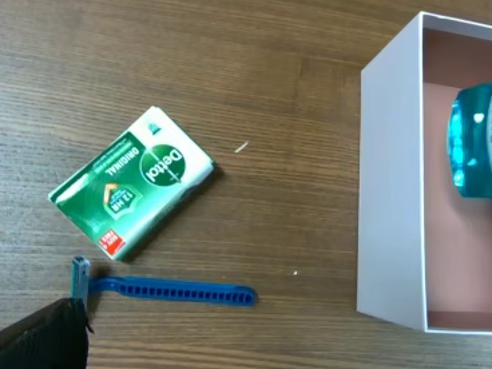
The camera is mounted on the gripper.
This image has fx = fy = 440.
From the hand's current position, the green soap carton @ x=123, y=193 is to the left.
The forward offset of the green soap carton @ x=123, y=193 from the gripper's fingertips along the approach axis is 160 mm.
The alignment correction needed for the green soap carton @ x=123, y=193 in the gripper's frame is 106 mm to the left and 59 mm down.
